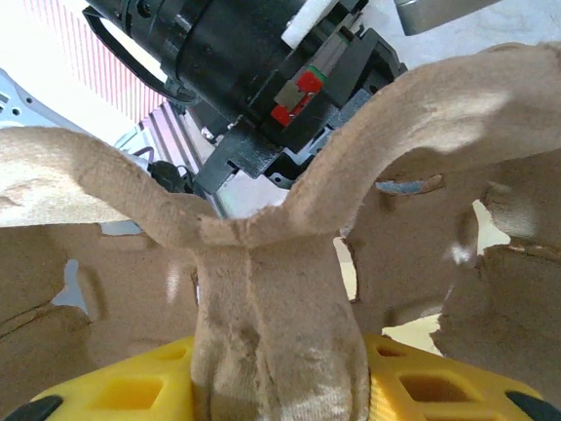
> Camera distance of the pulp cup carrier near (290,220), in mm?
61 mm
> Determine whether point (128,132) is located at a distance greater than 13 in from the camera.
yep
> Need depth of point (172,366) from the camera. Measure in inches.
2.9 in
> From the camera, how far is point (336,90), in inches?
4.5 in
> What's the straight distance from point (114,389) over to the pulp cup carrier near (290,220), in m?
0.045 m
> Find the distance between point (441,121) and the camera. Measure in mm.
65 mm
